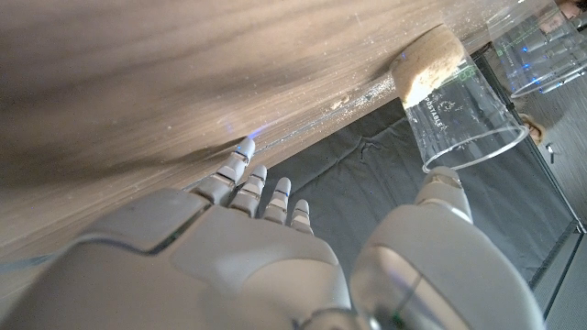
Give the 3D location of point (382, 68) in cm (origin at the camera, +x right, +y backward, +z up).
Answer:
(9.9, -23.7, 11.2)

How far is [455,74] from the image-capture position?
8.16 inches

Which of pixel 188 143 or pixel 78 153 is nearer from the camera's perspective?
pixel 78 153

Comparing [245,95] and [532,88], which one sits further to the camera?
[532,88]

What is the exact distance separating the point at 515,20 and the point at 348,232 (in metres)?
0.519

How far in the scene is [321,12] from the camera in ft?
0.286

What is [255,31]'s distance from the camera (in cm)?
7.6

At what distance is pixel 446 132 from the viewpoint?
0.682 ft

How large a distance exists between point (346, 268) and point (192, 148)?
56.1 centimetres

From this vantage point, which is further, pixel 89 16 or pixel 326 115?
pixel 326 115

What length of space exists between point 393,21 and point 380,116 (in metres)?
0.627

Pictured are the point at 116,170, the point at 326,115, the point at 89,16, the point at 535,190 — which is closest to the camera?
the point at 89,16

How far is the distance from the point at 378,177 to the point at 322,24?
2.054 feet

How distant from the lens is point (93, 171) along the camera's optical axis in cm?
10.2

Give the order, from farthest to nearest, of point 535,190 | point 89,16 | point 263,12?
point 535,190
point 263,12
point 89,16

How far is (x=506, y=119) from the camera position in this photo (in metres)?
0.193

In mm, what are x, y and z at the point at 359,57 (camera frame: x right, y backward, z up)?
(50, -164, 85)

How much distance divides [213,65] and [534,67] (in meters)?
0.490

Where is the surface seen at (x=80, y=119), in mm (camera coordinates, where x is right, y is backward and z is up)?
(-73, -69, 16)

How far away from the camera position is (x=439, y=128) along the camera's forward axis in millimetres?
212

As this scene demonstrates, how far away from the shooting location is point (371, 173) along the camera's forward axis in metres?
0.657

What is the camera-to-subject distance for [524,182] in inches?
36.18

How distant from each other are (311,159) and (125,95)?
21.50 inches
